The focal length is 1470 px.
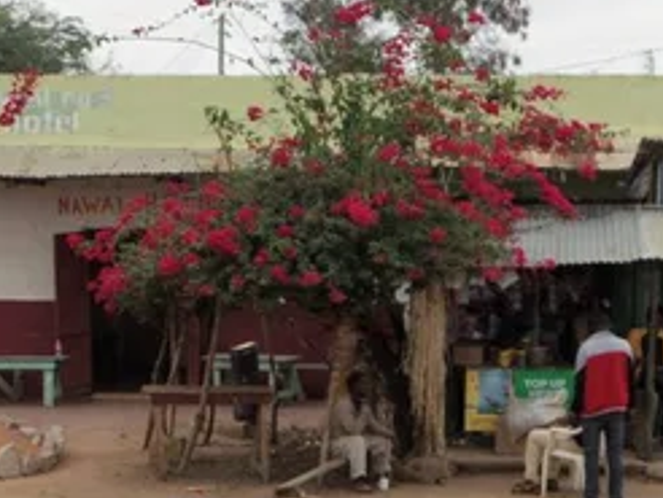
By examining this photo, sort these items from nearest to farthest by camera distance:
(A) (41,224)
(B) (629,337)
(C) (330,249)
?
(C) (330,249) → (B) (629,337) → (A) (41,224)

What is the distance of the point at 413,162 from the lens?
1221 centimetres

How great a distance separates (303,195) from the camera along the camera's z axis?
12.0 m

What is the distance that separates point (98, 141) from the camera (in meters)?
19.1

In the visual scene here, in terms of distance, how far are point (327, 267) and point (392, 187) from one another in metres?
0.87

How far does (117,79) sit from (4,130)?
1593 millimetres

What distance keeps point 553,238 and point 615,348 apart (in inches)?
92.7

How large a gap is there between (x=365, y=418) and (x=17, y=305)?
7.64 m

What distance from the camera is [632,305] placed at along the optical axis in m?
14.4

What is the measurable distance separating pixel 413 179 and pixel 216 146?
23.4 feet

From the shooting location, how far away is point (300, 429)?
50.4ft

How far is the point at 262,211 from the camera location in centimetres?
1179

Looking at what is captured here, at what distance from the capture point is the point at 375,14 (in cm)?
1348

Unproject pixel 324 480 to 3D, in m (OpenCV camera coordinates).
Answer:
(-0.05, 1.96, 12.52)

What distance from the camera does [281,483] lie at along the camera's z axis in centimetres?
1247

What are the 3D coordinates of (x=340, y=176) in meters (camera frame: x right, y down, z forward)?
(0.08, -0.59, 12.01)

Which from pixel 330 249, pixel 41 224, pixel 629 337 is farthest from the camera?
pixel 41 224

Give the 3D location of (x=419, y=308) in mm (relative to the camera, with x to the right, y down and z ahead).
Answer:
(757, 511, 12647)

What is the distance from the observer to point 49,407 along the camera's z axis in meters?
18.3

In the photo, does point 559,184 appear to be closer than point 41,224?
Yes

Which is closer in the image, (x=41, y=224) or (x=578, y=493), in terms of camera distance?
(x=578, y=493)

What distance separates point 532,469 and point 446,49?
12.6 ft
